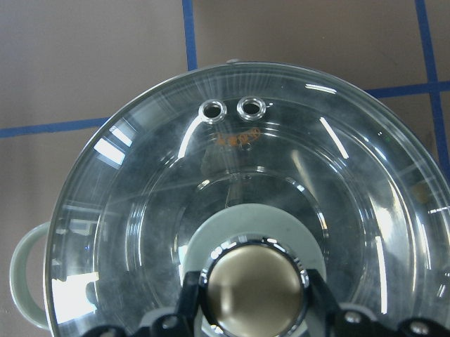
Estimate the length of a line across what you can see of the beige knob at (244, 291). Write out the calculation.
Actual size ≈ 3.9 cm
Edges: (207, 291), (302, 291)
Size in the image = 302 - 207 = 95 px
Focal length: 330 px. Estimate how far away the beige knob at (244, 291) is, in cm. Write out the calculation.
Distance from the camera = focal length * actual size / size in the image = 330 * 3.9 / 95 = 13.5 cm
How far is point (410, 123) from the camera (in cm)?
32.1
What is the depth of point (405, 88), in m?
0.32
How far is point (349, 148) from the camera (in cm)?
19.6
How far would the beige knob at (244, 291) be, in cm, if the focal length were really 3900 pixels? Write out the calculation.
Distance from the camera = focal length * actual size / size in the image = 3900 * 3.9 / 95 = 160.1 cm
